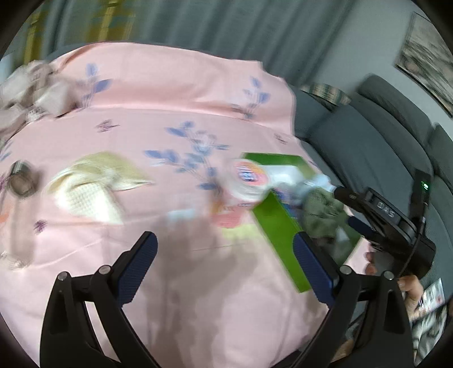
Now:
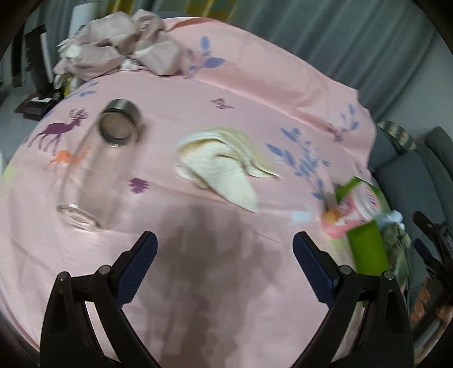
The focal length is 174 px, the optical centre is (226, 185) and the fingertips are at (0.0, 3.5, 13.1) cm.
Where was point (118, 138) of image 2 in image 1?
[24, 191]
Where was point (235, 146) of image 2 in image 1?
[90, 172]
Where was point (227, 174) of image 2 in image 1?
[89, 198]
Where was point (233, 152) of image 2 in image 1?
[87, 178]
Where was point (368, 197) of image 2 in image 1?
[239, 176]
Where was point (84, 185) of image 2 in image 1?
[12, 236]
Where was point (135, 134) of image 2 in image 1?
[30, 186]
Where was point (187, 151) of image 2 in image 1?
[55, 190]
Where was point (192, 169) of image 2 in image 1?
[60, 204]
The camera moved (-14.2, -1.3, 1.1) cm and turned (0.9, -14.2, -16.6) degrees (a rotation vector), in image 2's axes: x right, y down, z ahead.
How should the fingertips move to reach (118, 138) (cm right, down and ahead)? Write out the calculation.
Match in image 1: (24, 191)
Lens distortion: too large to triangulate
Depth by eye ≈ 21.2 cm
Right of the camera ≈ -15.8 cm
Down from the camera ≈ -7.0 cm
From the fingertips = (right, down, depth) − fingertips = (-15.8, -7.0, 21.2) − (0.0, 3.5, 13.1) = (-15.8, -10.5, 8.1) cm
Is that point where the fingertips would close? no
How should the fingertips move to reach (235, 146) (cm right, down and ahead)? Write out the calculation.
Match in image 1: (90, 172)
Lens distortion: too large to triangulate
Depth by eye ≈ 22.1 cm
Right of the camera = (x − centre x) × depth / focal length = (235 − 226) × 22.1 / 174 = 1.1 cm
Down from the camera = (y − centre y) × depth / focal length = (146 − 185) × 22.1 / 174 = -5.0 cm
From the fingertips = (right, down, depth) − fingertips = (1.1, -5.0, 22.1) − (0.0, 3.5, 13.1) = (1.1, -8.5, 9.0) cm
Is that point where the fingertips would close? no
